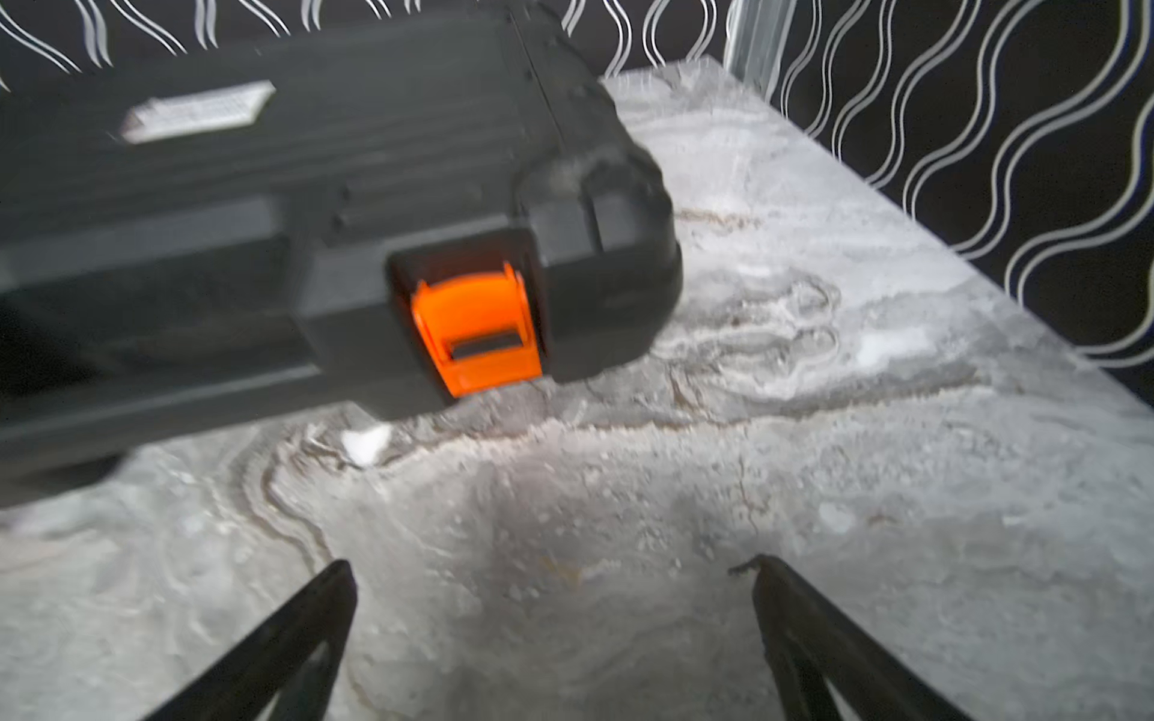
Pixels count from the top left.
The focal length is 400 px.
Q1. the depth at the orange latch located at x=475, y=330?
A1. The camera is 14 cm from the orange latch located at x=475, y=330.

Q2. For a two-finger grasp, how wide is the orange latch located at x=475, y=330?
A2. About 4 cm across.

